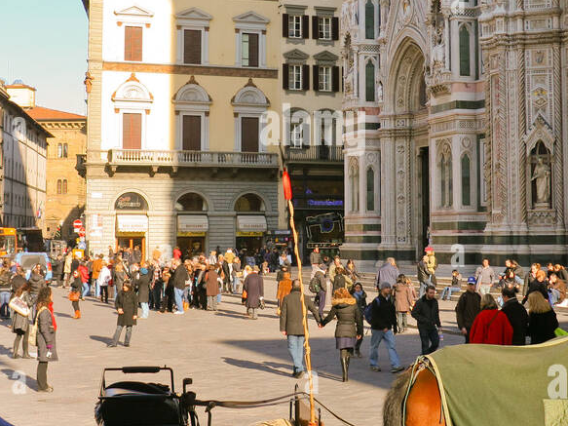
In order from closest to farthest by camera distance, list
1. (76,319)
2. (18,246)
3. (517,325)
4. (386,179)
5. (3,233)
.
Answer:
(517,325) → (76,319) → (386,179) → (3,233) → (18,246)

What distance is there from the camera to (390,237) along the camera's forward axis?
3664 cm

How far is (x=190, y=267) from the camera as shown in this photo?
3119 centimetres

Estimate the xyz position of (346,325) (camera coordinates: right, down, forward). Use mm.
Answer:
(1057, 1879, 14832)

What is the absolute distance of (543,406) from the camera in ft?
16.8

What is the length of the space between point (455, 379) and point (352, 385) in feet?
29.9

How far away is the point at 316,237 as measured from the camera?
51.9 m

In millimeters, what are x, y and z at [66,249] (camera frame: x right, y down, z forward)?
(-13493, 2210, 55215)

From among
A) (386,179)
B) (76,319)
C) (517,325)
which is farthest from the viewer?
(386,179)

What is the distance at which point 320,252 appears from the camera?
4709 cm

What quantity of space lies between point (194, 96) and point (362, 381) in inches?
1498

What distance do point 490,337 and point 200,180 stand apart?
41292mm

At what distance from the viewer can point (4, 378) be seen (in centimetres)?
1514

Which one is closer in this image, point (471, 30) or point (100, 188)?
point (471, 30)

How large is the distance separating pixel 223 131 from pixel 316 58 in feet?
25.2

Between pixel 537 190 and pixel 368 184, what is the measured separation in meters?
10.4

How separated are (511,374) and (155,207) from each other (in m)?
45.7

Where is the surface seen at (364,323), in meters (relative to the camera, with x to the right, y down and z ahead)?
(2.14, 2.88, 23.13)

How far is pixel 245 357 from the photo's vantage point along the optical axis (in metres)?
17.5

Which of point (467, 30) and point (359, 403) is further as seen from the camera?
point (467, 30)

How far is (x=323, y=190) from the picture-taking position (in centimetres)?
5337

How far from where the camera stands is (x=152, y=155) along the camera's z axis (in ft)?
163

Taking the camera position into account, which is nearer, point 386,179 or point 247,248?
point 386,179
